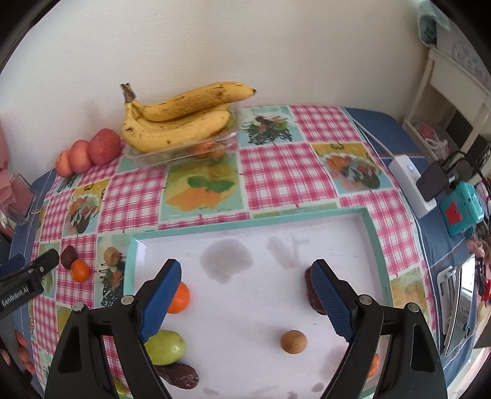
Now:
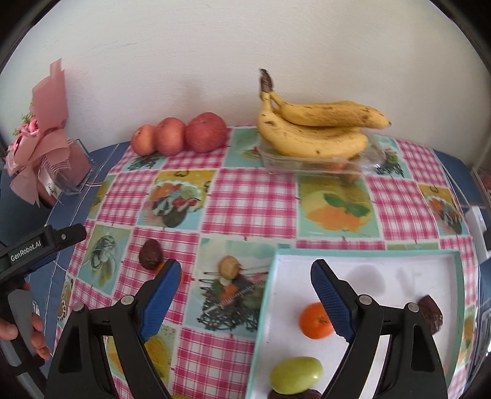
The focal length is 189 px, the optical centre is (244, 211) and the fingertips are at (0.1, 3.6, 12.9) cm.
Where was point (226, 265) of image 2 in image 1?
[107, 255]
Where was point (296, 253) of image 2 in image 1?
[153, 236]
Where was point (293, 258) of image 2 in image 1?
[156, 241]
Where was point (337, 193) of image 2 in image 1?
[202, 174]
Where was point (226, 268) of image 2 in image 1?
[107, 257]
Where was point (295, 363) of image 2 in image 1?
[156, 338]
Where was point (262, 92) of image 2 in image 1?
[126, 103]
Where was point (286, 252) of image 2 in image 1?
[140, 237]
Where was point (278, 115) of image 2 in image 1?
[140, 119]
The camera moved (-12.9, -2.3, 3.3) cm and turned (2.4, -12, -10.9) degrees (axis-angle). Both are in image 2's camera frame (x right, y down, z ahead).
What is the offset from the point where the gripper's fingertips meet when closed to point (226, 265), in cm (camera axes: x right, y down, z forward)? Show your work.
In image 1: (107, 255)
Lens distortion: too large to triangulate
Estimated depth ~ 19.8 cm
Right of the camera ~ -2.0 cm
Down from the camera ~ 5.9 cm
Offset = (right, down, depth) - fingertips = (-2.0, 5.9, 19.8) - (0.1, 3.6, 12.9) = (-2.1, 2.3, 6.9) cm
Between the fingers? no
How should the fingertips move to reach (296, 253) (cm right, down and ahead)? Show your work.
In image 1: (153, 236)
Lens distortion: too large to triangulate
Estimated depth ~ 18.9 cm
Right of the camera ~ 5.4 cm
Down from the camera ~ 4.4 cm
Offset = (right, down, depth) - fingertips = (5.4, 4.4, 18.9) - (0.1, 3.6, 12.9) = (5.3, 0.8, 6.0) cm
Between the fingers? no
